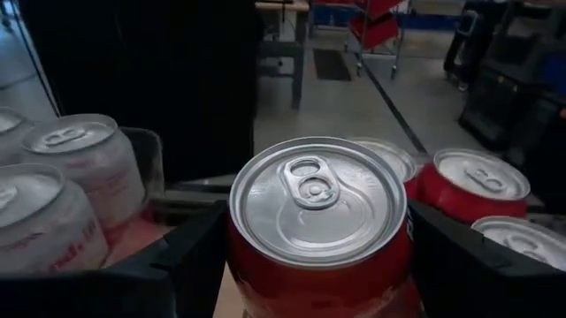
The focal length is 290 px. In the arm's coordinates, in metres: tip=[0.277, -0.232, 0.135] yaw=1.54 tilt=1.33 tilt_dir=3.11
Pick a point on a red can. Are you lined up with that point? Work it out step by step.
Red can: pixel (320, 231)
Where the gripper would land if lowered vertically: (311, 209)
Error right in the image ≈ 0.000 m
Error up in the image ≈ -0.024 m
Image right, in the arm's axes = (cos(yaw), sin(yaw)) = (cos(1.54), sin(1.54)) = (0.031, 1.000)
Image up, in the arm's axes = (-sin(yaw), cos(yaw)) = (-1.000, 0.031)
Move = error right × image right + error up × image up = 0.000 × (0.031, 1.000) + (-0.024) × (-1.000, 0.031) = (0.024, -0.001) m
Goal = tip + move = (0.277, -0.232) + (0.024, -0.001) = (0.301, -0.233) m
Length of the move = √(0.024² + (-0.001)²) = 0.024 m
Lined up (within 0.02 m)? 0.024 ≥ 0.02, so no
